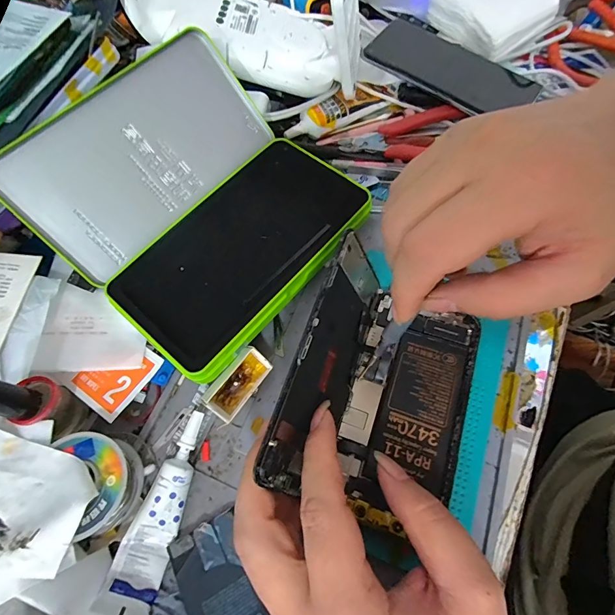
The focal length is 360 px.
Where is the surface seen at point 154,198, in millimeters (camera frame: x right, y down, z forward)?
(-118, -84, 277)

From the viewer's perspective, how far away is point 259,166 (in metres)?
0.30

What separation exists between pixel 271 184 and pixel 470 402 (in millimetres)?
216

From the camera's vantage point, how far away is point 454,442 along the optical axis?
0.22 m

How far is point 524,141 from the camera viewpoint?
133mm

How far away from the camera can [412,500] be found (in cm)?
17.0

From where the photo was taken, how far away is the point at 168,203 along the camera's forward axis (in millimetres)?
282

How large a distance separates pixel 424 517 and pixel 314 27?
1.338ft

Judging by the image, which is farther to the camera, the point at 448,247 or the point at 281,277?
the point at 281,277

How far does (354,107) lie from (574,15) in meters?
0.27

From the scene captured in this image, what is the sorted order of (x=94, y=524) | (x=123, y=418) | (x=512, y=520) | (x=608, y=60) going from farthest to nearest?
(x=608, y=60) > (x=123, y=418) > (x=512, y=520) > (x=94, y=524)

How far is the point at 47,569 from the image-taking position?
0.568ft

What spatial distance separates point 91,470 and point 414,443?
18.6 centimetres

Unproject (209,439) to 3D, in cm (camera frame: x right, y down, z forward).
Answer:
(-6.5, 8.7, 23.9)

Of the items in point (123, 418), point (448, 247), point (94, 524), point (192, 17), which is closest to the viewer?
point (448, 247)

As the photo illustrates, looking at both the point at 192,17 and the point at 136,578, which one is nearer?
the point at 136,578

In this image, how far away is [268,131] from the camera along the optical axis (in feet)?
1.03

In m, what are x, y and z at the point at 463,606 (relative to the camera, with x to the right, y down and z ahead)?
(0.060, 0.116, 0.143)

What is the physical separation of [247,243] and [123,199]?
9.8cm

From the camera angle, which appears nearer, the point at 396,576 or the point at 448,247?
the point at 448,247

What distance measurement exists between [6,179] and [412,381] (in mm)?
292

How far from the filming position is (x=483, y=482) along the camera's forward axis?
0.721 ft

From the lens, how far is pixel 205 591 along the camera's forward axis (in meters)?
0.20
